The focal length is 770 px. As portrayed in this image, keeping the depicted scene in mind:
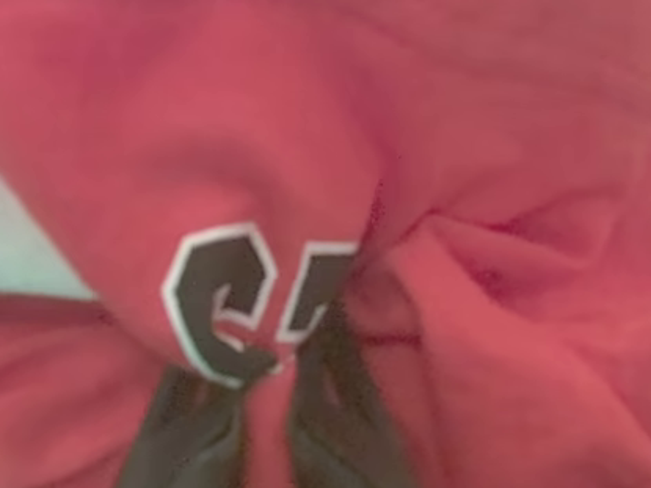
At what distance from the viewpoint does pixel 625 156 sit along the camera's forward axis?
97mm

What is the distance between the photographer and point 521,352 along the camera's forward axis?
88 millimetres

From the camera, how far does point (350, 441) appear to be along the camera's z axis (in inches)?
3.18

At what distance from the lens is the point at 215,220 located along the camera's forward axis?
7.9cm

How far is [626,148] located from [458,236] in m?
0.02

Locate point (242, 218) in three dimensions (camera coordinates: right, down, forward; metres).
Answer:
(-0.009, -0.003, 0.080)

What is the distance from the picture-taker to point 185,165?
0.252ft

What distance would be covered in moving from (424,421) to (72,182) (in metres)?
0.05

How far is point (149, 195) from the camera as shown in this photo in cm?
7.7

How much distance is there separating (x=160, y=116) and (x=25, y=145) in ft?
0.04

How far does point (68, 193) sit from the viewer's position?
0.07m

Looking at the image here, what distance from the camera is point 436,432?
0.09 meters

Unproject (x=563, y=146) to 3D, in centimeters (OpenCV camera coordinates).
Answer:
(2.9, -1.2, 9.3)

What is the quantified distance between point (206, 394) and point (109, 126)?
3.2 centimetres

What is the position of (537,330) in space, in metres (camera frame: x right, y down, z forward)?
(0.025, 0.010, 0.092)

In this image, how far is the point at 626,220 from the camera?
0.339 feet
